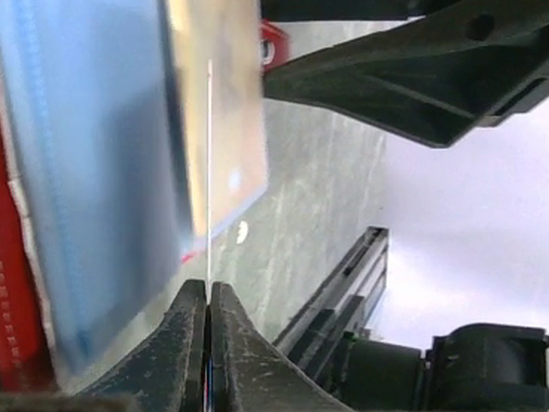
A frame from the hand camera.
Looking at point x=76, y=40 and point x=469, y=409, the camera sits closer to point x=76, y=40.
Between point x=212, y=216 and point x=441, y=113, the lens is nearest to point x=212, y=216.
Of point x=442, y=46 and point x=450, y=208, the one sitting further away is point x=450, y=208.
A string stretched from point x=518, y=369 to point x=442, y=46 would measure 27.6 cm.
Measured point to point, point x=450, y=208 and point x=441, y=113 are 47.6 cm apart.
The camera sees point x=518, y=369 at a depth of 39.2 cm.
